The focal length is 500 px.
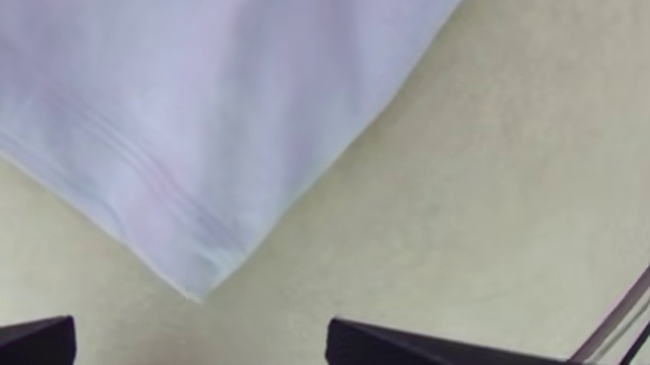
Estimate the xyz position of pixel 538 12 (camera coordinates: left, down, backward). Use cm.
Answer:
(-7.9, -5.9, -15.8)

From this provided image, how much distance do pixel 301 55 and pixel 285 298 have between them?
3.00 inches

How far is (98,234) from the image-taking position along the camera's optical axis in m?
0.13

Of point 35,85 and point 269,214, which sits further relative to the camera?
point 269,214

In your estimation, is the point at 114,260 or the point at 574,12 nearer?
the point at 114,260

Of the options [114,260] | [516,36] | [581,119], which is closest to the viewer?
[114,260]

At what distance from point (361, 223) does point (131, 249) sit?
7.1cm

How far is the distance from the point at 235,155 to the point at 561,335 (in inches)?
7.82

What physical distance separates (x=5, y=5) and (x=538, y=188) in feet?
0.62

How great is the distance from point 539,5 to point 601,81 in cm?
5.0

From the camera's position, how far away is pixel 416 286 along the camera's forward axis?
17.7 cm

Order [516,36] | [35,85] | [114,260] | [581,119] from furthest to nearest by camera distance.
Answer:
[581,119] → [516,36] → [114,260] → [35,85]

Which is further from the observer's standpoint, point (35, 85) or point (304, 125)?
point (304, 125)

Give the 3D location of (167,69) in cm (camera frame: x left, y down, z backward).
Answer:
(3.9, -2.9, -12.0)

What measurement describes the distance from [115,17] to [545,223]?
17.5 centimetres

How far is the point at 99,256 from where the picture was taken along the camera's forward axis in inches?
5.10

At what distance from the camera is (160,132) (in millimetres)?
124

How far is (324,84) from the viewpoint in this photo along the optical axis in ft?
0.45

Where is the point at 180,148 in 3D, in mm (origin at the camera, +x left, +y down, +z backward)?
(38, -9, -128)

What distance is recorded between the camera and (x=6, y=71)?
0.10m

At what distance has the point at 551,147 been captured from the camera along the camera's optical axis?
0.18m

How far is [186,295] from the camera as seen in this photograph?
5.66 inches

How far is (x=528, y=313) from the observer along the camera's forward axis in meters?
0.21
